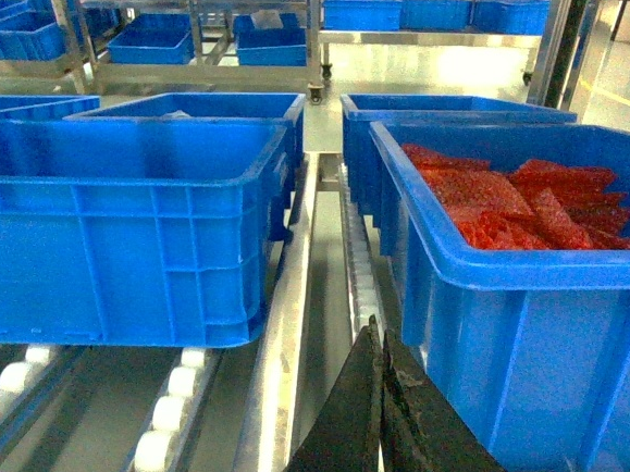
Question: closest to cam between the spot at pixel (269, 97) and the box at (112, 230)?
A: the box at (112, 230)
B: the spot at pixel (269, 97)
Answer: A

Question: Is it more than 0.4 metres from the camera to the blue crate at (515, 294)?
A: No
B: Yes
Answer: A

Question: When you look at this photo, can you tell me which of the two, the spot at pixel (180, 151) or the spot at pixel (612, 351), is positioned farther away from the camera that took it?
A: the spot at pixel (180, 151)
B: the spot at pixel (612, 351)
Answer: A

Question: Relative to the camera, is the spot at pixel (344, 387) nearer than the spot at pixel (213, 216)?
A: Yes
B: No
Answer: A

Question: Along the viewing direction, how far away is the spot at pixel (69, 232)?
A: 0.13 metres
B: 0.08 metres
C: 0.22 metres
D: 0.37 metres
Answer: D

